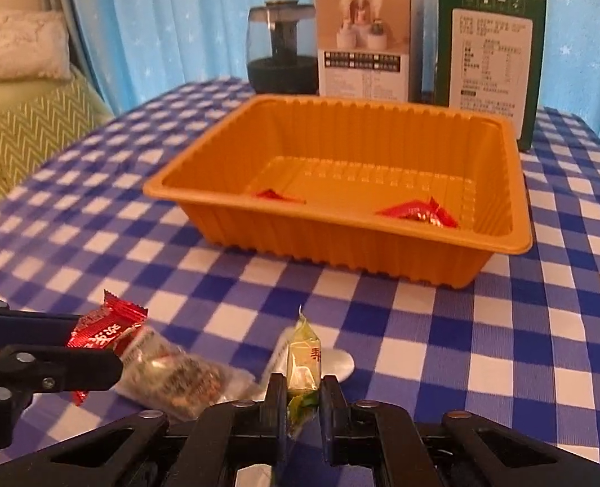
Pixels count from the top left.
**which one is more distant the surface at (485,472) or the surface at (452,188)**
The surface at (452,188) is farther.

**which one is more distant the surface at (329,228) or the surface at (35,262)**
The surface at (35,262) is farther.

**which one is more distant the surface at (30,7) or the surface at (429,35)**
The surface at (30,7) is farther.

**I'm wondering how far the surface at (35,262) is from the surface at (587,339).**
Roughly 46.7 cm in a straight line.

**I'd like the distance from the camera to the surface at (587,339).**
Looks like 23.2 cm.

**Please compute the straight-line distance between the surface at (329,228) and the surface at (429,35).**
Around 40.6 cm.

**Give an estimate of the distance between the surface at (485,472) and the surface at (30,7).**
approx 195.7 cm

